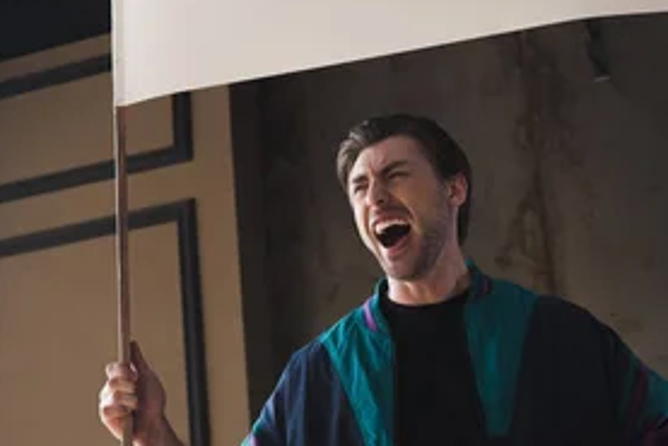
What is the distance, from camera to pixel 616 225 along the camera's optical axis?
3.11 m

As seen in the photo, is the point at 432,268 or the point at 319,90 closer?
the point at 432,268

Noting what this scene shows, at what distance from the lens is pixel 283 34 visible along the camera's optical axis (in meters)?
1.97

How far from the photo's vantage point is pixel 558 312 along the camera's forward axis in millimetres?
2090

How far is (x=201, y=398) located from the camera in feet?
10.3

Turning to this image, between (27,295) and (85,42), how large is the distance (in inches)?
25.1

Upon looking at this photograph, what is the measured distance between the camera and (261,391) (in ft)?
10.4

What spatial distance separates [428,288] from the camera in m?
2.14

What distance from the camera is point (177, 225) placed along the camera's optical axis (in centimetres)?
328

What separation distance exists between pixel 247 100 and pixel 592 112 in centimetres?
81

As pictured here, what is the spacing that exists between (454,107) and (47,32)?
107 cm

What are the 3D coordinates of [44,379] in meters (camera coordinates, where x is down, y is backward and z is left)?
(0.36, -3.32, 0.66)

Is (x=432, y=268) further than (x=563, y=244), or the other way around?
(x=563, y=244)

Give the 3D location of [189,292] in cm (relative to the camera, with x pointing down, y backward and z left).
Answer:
(15, -321, 32)

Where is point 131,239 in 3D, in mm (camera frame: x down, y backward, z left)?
(38, -3295, 461)

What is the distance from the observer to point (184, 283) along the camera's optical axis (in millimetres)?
3226

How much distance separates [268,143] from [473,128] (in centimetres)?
51

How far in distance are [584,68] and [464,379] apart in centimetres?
139

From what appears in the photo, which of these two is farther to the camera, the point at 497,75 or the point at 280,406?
the point at 497,75

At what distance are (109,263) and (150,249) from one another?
118mm

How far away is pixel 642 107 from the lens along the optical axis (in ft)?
10.4
